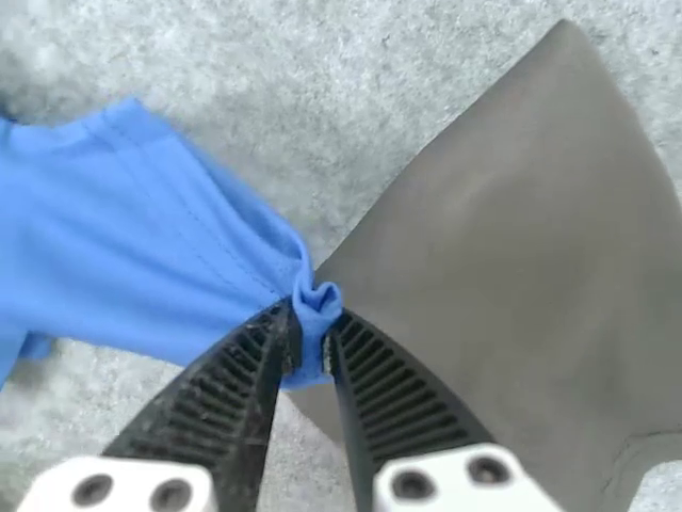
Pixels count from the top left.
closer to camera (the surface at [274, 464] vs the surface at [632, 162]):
the surface at [632, 162]
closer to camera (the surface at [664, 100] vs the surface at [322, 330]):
the surface at [322, 330]
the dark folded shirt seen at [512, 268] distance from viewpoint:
173 mm
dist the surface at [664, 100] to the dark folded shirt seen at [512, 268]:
93 mm
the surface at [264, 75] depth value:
177 mm
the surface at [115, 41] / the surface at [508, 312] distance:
172 mm
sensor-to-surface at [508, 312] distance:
180 mm
